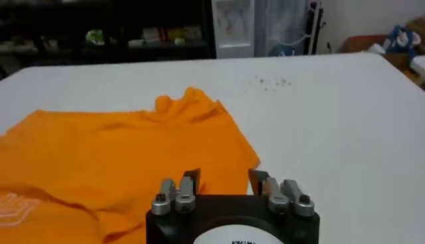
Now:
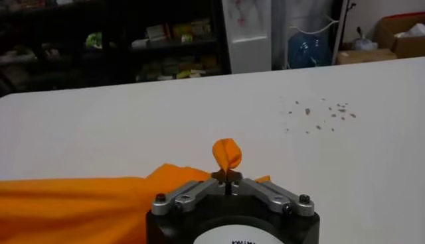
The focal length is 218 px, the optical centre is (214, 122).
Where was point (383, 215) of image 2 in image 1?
[291, 129]
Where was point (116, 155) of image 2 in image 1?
[126, 104]
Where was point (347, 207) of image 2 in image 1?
[273, 126]
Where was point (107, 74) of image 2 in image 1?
hidden
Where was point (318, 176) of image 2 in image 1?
[259, 113]
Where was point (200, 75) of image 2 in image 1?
hidden
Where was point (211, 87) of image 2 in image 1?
[197, 67]
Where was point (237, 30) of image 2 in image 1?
[224, 37]
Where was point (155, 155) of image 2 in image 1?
[155, 104]
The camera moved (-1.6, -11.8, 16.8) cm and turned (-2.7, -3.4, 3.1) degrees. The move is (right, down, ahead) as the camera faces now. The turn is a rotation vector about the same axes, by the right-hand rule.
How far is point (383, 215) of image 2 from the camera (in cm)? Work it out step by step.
In image 1: (291, 129)
Lens distortion: small
With the camera's turn undone = (291, 129) rotated by (2.7, 3.4, -3.1) degrees = (306, 114)
Parallax in y = 114 - 215 = -101 px
Pixels from centre = 114 - 122 = -8 px
Depth = (focal length * move down - pixels from centre * move ahead) / parallax = (218 * (-11.8) - (-8) * 16.8) / (-101) = (-2572.4 - (-134.4)) / (-101) = -2438 / (-101) = 24.1 cm
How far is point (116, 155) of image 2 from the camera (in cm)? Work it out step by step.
In image 1: (126, 104)
Lens distortion: small
With the camera's turn undone = (126, 104) rotated by (2.7, 3.4, -3.1) degrees = (139, 98)
Parallax in y = 98 - 155 = -57 px
Pixels from centre = 98 - 122 = -24 px
Depth = (focal length * move down - pixels from centre * move ahead) / parallax = (218 * (-11.8) - (-24) * 16.8) / (-57) = (-2572.4 - (-403.2)) / (-57) = -2169.2 / (-57) = 38.1 cm
